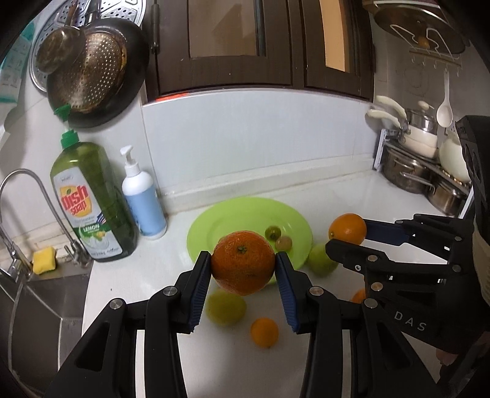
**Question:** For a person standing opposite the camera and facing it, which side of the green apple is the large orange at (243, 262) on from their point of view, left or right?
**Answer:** right

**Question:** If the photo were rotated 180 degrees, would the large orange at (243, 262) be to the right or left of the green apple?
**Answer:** right

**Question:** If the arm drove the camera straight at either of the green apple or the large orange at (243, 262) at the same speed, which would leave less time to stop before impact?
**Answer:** the large orange

